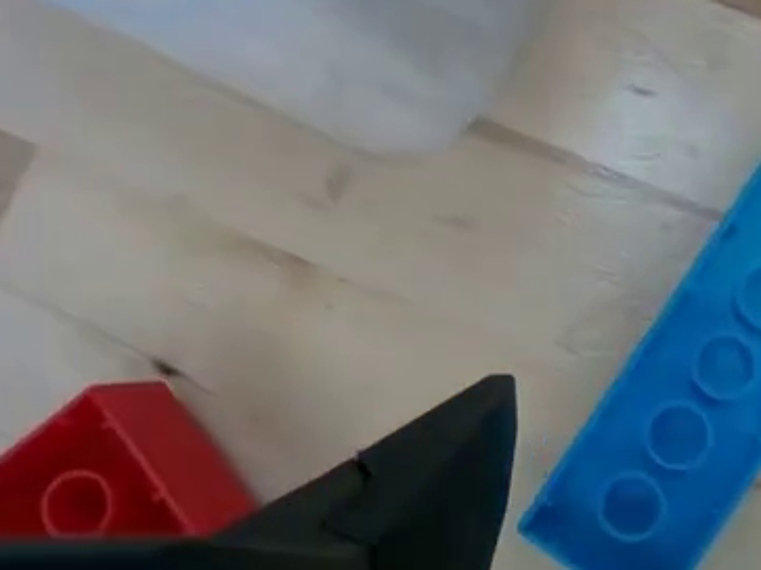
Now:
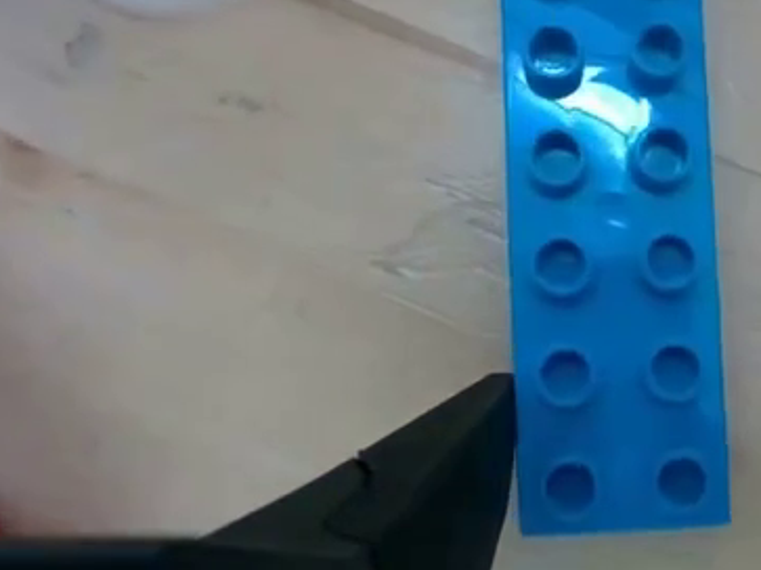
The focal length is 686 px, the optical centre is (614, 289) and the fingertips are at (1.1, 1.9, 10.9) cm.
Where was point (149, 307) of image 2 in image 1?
[391, 377]
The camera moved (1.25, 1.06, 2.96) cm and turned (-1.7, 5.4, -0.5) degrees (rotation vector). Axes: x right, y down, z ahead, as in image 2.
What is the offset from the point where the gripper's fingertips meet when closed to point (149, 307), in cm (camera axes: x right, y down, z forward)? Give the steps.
Match in image 1: (391, 377)
Lens distortion: small
Corrected for the turn = (391, 377) rotated by (1.7, -5.4, 0.5) degrees = (317, 357)
Disparity in x = 317 − 149 = 168 px
Pixels from centre = 317 − 614 = -297 px
Depth = (focal length × move right − pixels from centre × move ahead) ÷ disparity = (686 × 1.25 − (-297) × 2.96) ÷ 168 = (857.5 − (-879.12)) ÷ 168 = 1736.62 ÷ 168 = 10.3 cm
Right of the camera = (x − centre x) × depth ÷ focal length = (149 − 614) × 10.3 ÷ 686 = -7.0 cm
Down from the camera = (y − centre y) × depth ÷ focal length = (307 − 289) × 10.3 ÷ 686 = 0.3 cm
Offset = (right, down, depth) − fingertips = (-7.0, 0.3, 10.3) − (1.1, 1.9, 10.9) = (-8.1, -1.6, -0.6) cm
Between the fingers? no
